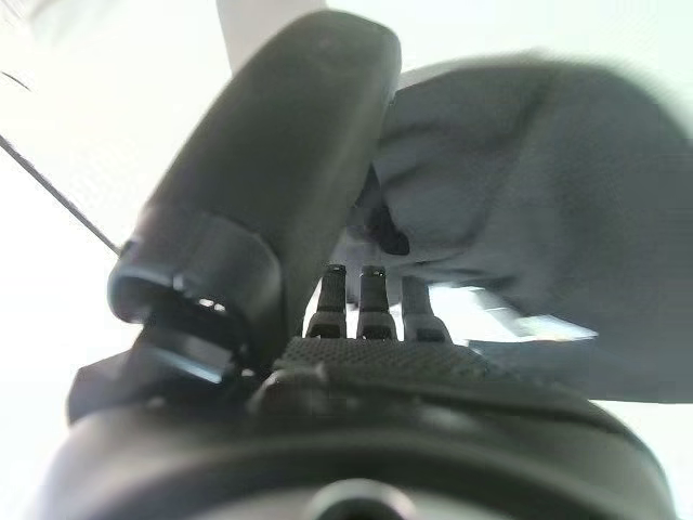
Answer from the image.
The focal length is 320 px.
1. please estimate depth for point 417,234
0.256 m
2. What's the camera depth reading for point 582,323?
0.280 m
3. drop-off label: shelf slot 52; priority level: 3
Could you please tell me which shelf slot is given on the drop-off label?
Shelf slot 52.
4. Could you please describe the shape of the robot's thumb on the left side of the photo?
It is long and thick with a rounded tip.
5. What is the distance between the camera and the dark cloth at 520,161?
0.214 m
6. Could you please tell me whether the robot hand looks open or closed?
It looks open.
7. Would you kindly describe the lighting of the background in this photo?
Very bright and overexposed.
